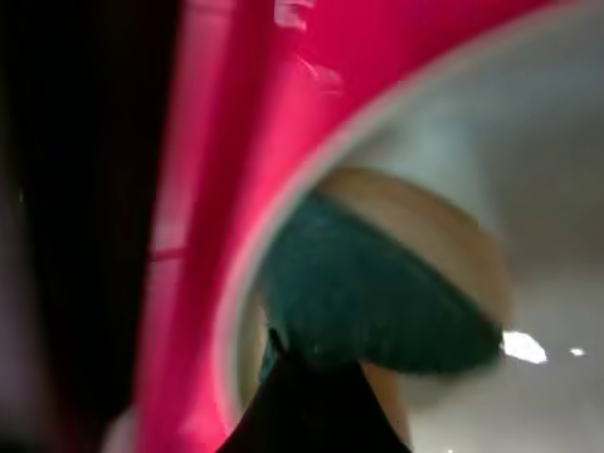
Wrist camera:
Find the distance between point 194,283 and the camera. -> About 11.1 cm
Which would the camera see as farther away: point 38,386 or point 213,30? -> Point 38,386
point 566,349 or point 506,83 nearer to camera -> Point 506,83
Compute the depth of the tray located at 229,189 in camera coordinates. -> About 10.0 cm
